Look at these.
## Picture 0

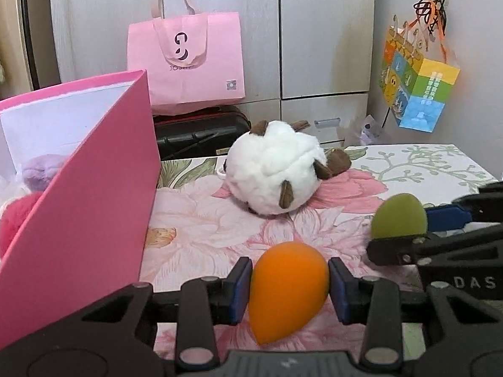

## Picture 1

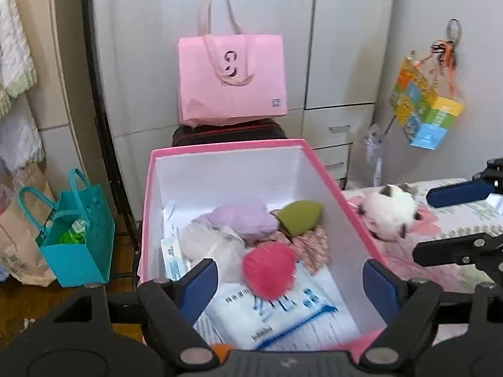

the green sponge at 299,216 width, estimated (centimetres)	4
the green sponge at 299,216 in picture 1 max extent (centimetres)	6
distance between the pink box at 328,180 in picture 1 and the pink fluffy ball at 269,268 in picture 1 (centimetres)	12
